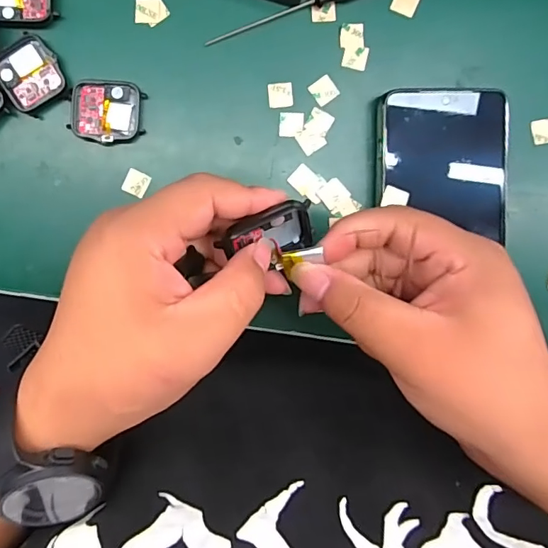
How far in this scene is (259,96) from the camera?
299 mm

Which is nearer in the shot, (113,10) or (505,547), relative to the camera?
(505,547)

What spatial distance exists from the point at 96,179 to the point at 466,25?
0.854 feet

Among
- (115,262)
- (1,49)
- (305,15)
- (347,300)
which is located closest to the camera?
(115,262)

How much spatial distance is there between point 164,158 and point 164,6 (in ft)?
0.322

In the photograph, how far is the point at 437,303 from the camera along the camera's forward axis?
0.758ft

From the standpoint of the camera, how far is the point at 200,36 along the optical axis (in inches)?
11.16

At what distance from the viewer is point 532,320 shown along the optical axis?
23.9 cm

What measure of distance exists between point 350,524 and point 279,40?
0.267 meters

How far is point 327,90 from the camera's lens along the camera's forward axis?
0.305 m

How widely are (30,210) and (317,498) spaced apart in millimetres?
231

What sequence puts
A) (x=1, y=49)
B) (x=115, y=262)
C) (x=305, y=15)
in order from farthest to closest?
(x=305, y=15), (x=1, y=49), (x=115, y=262)

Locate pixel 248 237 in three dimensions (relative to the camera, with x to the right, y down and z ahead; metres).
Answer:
(-0.013, -0.018, 0.227)

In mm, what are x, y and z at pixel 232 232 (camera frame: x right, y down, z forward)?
(-20, -20, 221)

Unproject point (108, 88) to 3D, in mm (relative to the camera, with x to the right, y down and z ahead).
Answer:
(-104, -117, 275)

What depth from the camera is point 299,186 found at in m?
0.313

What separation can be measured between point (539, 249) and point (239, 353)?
8.23 inches

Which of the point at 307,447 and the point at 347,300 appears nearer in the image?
the point at 347,300

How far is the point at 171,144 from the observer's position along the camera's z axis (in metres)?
0.295

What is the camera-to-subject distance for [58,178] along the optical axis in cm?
28.7

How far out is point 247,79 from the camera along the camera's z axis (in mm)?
296

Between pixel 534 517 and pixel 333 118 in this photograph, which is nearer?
pixel 534 517

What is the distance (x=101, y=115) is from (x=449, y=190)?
0.223 meters
